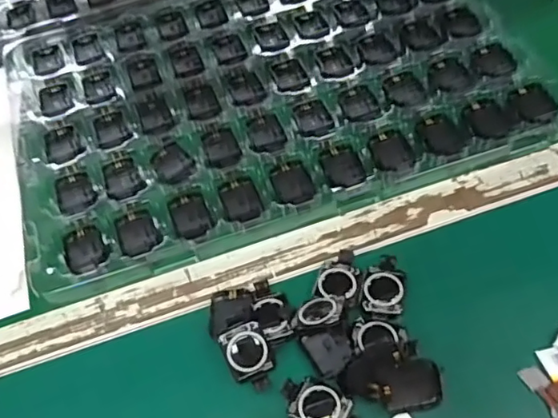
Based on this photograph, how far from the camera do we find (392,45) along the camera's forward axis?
601 millimetres

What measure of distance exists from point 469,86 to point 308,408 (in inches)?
13.50

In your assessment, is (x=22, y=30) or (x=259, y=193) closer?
(x=259, y=193)

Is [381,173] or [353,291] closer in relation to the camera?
[353,291]

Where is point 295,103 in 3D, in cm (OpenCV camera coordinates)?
(1.4, -9.9, 55.6)

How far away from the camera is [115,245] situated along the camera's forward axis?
0.47 metres

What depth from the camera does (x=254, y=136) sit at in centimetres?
53.2

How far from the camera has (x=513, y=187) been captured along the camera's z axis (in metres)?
0.49

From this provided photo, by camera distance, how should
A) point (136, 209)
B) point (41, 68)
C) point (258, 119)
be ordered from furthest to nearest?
point (41, 68), point (258, 119), point (136, 209)

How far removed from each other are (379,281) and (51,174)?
31.2 cm

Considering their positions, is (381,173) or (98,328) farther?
(381,173)

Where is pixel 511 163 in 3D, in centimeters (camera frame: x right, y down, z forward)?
(20.0, -3.7, 50.5)

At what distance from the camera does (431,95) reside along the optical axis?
554 mm

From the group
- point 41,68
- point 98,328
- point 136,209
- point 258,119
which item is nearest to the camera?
point 98,328

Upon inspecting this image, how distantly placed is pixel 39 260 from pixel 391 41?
0.41 m

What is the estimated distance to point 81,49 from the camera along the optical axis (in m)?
0.63

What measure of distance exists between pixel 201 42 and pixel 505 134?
320mm

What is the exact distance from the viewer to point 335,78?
1.877 feet

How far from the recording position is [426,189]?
0.50 meters

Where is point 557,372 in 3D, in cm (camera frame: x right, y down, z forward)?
(19.2, 11.5, 39.4)

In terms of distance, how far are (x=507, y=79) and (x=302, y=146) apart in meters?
0.20

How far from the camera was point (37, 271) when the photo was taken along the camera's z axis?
45.9 cm

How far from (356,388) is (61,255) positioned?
0.26 m
